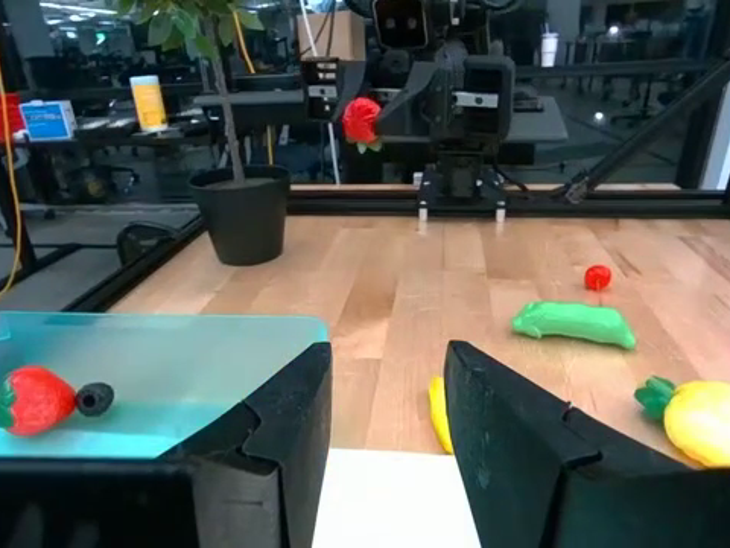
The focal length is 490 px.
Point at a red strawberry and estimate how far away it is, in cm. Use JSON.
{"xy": [32, 404], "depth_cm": 31.3}
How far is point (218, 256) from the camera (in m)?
0.605
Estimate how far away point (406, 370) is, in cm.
38.8
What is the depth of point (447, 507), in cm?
26.3
